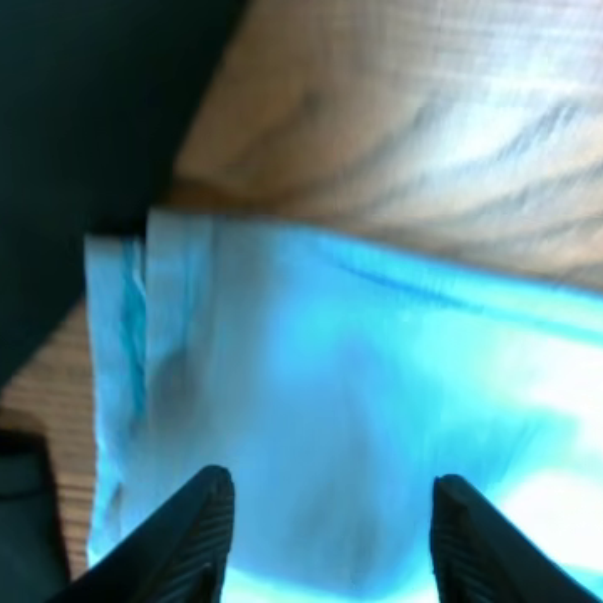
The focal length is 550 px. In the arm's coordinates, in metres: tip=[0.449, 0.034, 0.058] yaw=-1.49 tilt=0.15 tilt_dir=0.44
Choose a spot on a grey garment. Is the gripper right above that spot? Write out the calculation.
Grey garment: at (345, 367)
Spot straight below the gripper: (340, 369)
Gap right in the image ≈ 0.001 m
Gap up in the image ≈ 0.001 m
Image right, in the arm's axes = (cos(yaw), sin(yaw)) = (cos(-1.49), sin(-1.49)) = (0.081, -0.997)
Image up, in the arm's axes = (-sin(yaw), cos(yaw)) = (0.997, 0.081)
Move = gap right × image right + gap up × image up = 0.001 × (0.081, -0.997) + 0.001 × (0.997, 0.081) = (0.001, -0.001) m
Goal = tip + move = (0.449, 0.034) + (0.001, -0.001) = (0.450, 0.033) m
Length of the move = √(0.001² + (-0.001)²) = 0.001 m
Lined up (within 0.02 m)? 0.001 < 0.02, so yes
